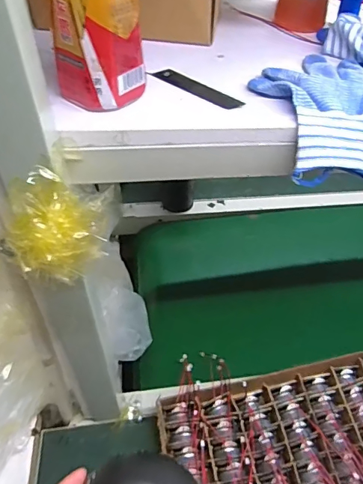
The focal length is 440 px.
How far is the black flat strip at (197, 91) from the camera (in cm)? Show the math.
Edges: (158, 71), (239, 108)
Real size ≈ 8.5 cm
Apparent size = sqrt((239 - 158)^2 + (108 - 71)^2) = 89 px
Distance from the camera = focal length * real size / apparent size = 440 * 8.5 / 89 = 42.0 cm
